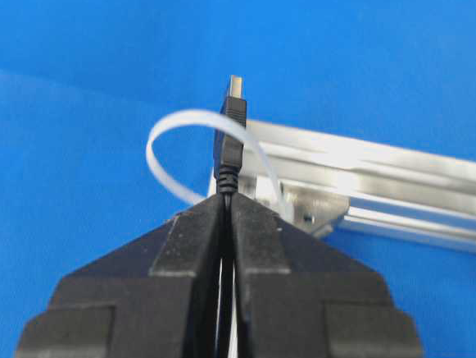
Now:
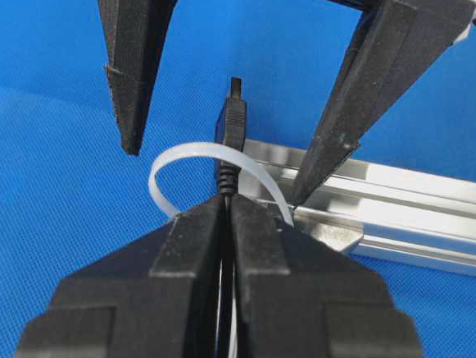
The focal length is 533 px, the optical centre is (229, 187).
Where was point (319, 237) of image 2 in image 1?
[308, 211]
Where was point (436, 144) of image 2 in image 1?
[423, 126]
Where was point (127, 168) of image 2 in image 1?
[125, 147]
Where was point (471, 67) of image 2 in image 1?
[458, 54]
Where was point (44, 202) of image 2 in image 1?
[45, 178]
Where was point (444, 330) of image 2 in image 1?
[427, 300]
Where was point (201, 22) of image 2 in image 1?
[197, 10]
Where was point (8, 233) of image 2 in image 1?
[11, 207]
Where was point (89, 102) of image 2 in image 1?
[89, 85]
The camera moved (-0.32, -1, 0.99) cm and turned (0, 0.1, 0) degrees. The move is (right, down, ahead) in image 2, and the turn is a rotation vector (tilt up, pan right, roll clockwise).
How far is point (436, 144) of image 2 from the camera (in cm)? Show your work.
In image 1: (423, 126)
Lens distortion: small
Corrected for the turn = (423, 126) rotated by (0, -0.1, 0) degrees = (422, 126)
Shift in y = 126 - 144 = -18 px
Pixels from centre = 126 - 187 = -61 px
Depth = (focal length · move down - pixels from centre · move ahead) / shift = (533 · (-1) - (-61) · 0.99) / (-18) = (-533 - (-60.39)) / (-18) = -472.61 / (-18) = 26.3 cm
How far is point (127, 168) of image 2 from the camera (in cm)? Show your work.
In image 1: (125, 147)
Lens distortion: small
Corrected for the turn = (125, 147) rotated by (0, -0.1, 0) degrees = (124, 147)
Shift in y = 147 - 168 = -21 px
Pixels from centre = 147 - 187 = -40 px
Depth = (focal length · move down - pixels from centre · move ahead) / shift = (533 · (-1) - (-40) · 0.99) / (-21) = (-533 - (-39.6)) / (-21) = -493.4 / (-21) = 23.5 cm
